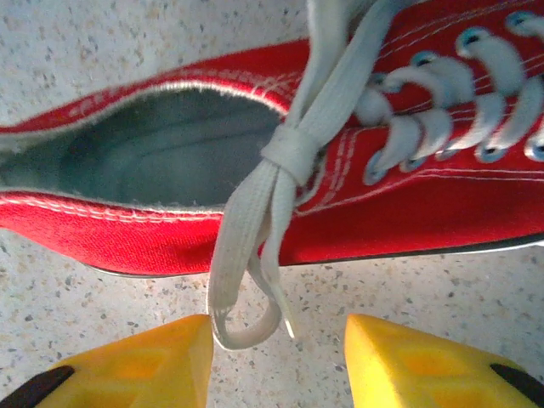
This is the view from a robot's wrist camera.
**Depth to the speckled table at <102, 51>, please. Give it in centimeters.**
15 cm

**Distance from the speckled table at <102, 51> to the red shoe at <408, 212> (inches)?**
6 in

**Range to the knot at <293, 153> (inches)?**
3 in

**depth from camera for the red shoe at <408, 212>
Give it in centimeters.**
10 cm

